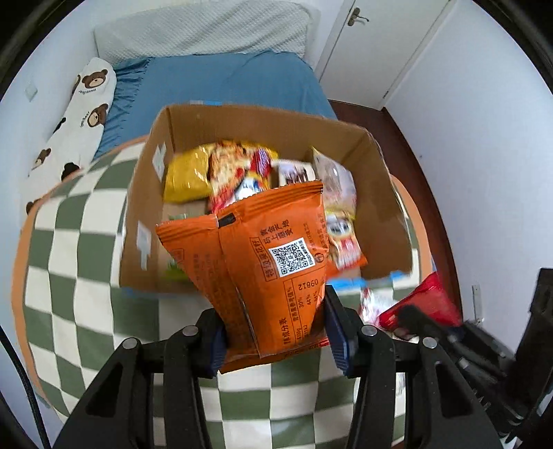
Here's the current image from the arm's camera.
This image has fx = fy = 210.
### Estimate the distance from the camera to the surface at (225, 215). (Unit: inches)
3.5in

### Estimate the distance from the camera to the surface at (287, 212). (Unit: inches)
3.6in

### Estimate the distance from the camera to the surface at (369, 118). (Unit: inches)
67.2in

